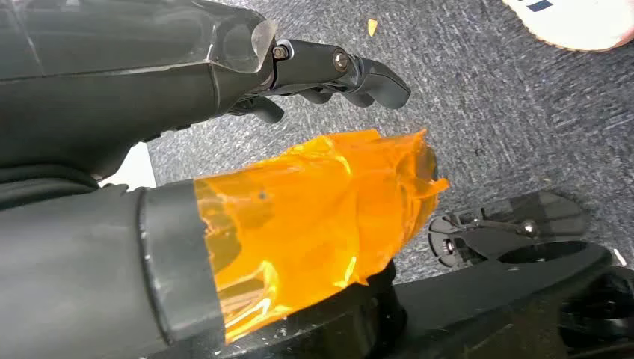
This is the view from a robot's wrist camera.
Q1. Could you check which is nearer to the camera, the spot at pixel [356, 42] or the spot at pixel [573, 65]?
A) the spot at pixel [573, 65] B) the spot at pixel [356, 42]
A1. A) the spot at pixel [573, 65]

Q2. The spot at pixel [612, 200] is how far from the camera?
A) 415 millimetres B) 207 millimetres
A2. A) 415 millimetres

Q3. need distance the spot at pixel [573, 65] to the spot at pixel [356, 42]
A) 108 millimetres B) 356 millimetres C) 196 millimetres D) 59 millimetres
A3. B) 356 millimetres

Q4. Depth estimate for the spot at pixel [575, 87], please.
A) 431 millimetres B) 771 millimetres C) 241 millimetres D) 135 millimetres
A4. A) 431 millimetres

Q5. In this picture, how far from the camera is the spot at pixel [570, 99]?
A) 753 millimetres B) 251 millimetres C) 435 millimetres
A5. C) 435 millimetres

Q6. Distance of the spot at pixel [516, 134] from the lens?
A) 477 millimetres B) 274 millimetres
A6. A) 477 millimetres

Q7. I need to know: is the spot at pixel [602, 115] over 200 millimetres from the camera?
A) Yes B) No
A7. A) Yes

